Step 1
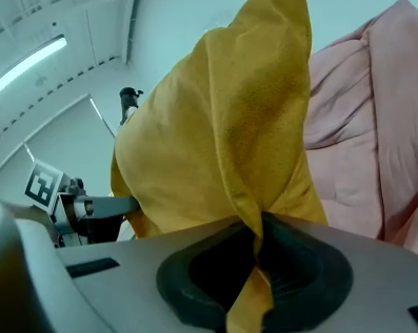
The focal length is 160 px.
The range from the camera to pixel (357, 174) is 23.2 centimetres.
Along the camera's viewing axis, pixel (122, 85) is 308.3 centimetres out.
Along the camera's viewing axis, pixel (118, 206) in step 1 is 24.8 centimetres out.
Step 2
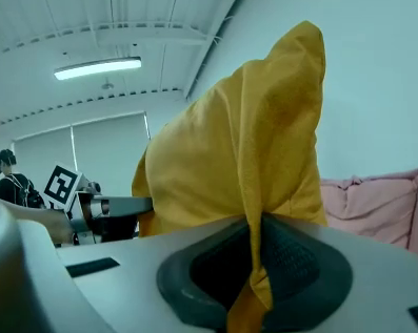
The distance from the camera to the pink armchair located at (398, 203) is 20.7 centimetres.
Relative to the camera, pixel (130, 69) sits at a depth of 249.2 centimetres.
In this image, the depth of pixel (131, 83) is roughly 291.7 centimetres.
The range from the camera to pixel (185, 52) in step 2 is 231.1 centimetres.
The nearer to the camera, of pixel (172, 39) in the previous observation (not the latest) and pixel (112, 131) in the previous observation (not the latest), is pixel (172, 39) in the previous observation (not the latest).
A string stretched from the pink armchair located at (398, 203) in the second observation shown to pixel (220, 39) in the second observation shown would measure 257.5 centimetres.
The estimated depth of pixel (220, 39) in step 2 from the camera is 186.5 centimetres.
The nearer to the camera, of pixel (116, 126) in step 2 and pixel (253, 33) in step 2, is pixel (253, 33) in step 2.
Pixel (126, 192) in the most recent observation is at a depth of 350.9 centimetres.
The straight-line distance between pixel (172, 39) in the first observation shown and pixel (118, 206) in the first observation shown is 201.8 centimetres.
